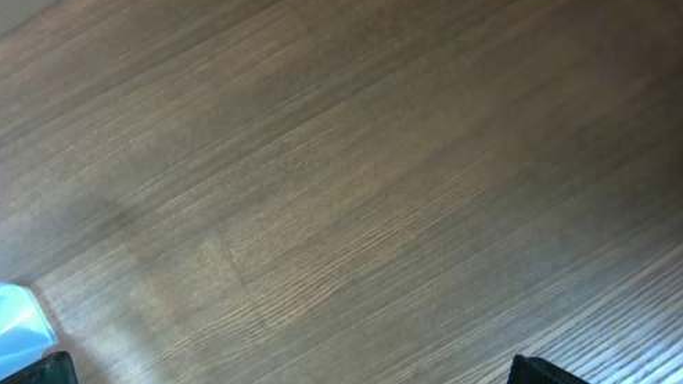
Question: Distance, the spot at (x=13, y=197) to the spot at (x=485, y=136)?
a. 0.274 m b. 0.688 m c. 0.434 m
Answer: c.

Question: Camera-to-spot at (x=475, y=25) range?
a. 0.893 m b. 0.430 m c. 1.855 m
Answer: b.

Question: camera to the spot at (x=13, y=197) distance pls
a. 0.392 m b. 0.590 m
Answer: a.

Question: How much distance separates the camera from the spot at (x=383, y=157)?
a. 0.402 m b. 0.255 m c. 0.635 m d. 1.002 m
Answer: a.

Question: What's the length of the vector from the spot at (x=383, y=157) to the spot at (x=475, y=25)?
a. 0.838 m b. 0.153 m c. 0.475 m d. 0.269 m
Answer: b.

